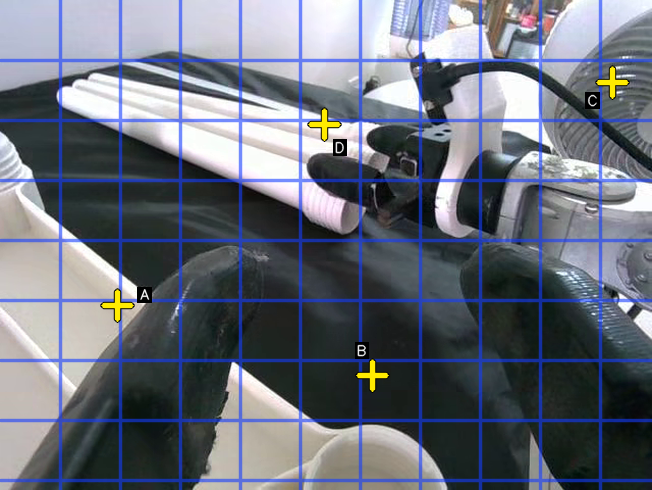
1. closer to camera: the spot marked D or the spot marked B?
The spot marked B
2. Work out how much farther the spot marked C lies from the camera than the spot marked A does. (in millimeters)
269 millimetres
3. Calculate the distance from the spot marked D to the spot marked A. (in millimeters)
260 millimetres
